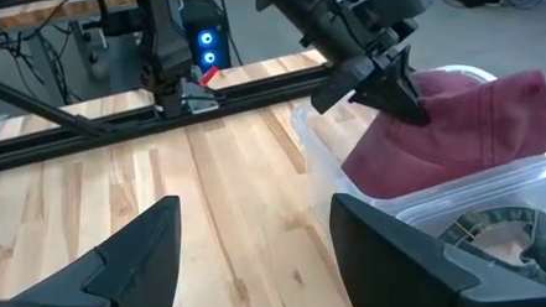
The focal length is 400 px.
Q1. State how much farther from the camera the spot at <420, 60> is than the spot at <78, 3>. (in centimeters) Say it as you would aloud.
A1. One hundred eighteen centimetres

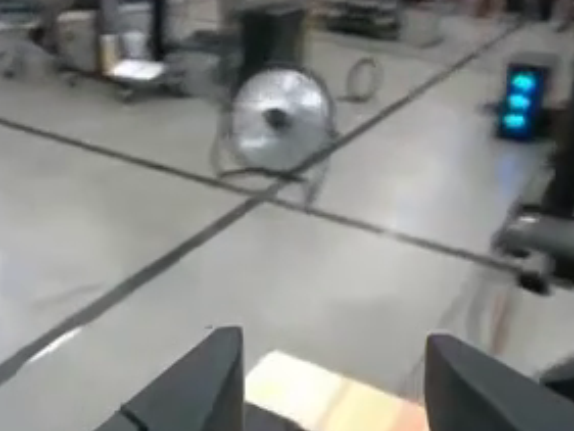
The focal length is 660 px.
Q2. State how much farther from the camera the spot at <272, 113> is than the spot at <389, 346>. (in centimeters) Say it as you would aloud.
A2. One hundred one centimetres

